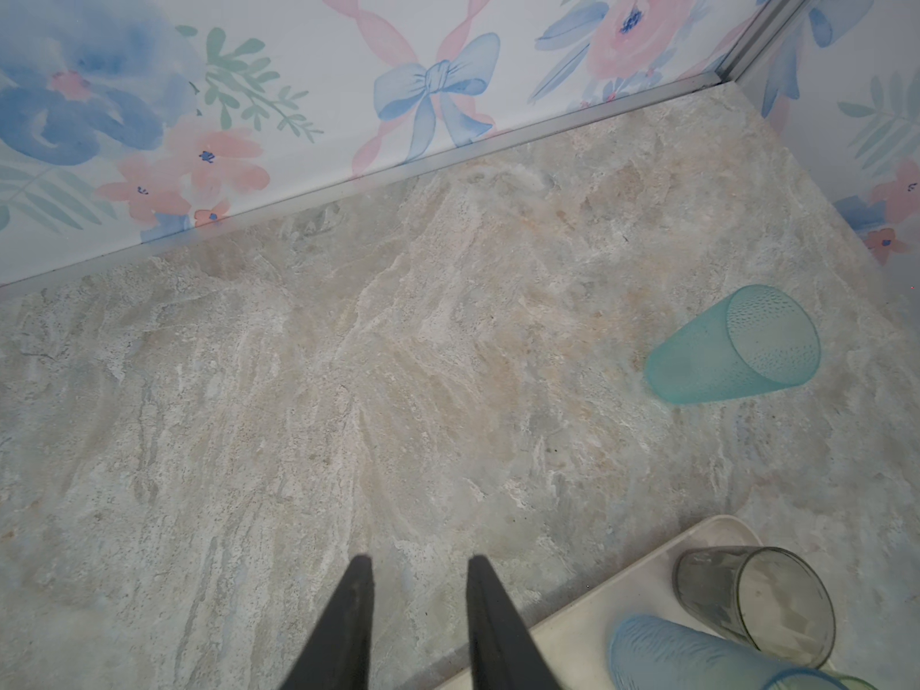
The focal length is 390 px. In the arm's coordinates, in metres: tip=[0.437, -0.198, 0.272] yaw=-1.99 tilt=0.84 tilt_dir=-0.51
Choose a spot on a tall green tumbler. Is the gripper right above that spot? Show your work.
Tall green tumbler: at (744, 351)
Where the gripper would land: (395, 526)
Gap right in the picture ≈ 0.263 m
Gap up in the picture ≈ 0.118 m
Picture right, in the arm's axes = (cos(yaw), sin(yaw)) = (cos(-1.99), sin(-1.99)) = (-0.407, -0.913)
Picture up, in the arm's axes = (-sin(yaw), cos(yaw)) = (0.913, -0.407)
Move = gap right * picture right + gap up * picture up = 0.263 * (-0.407, -0.913) + 0.118 * (0.913, -0.407) = (0.001, -0.288) m
New position = tip + move = (0.437, -0.198) + (0.001, -0.288) = (0.438, -0.486) m
Distance to move = sqrt(0.001^2 + (-0.288)^2) = 0.288 m
Lined up (within 0.02 m)? 0.288 >= 0.02, so no
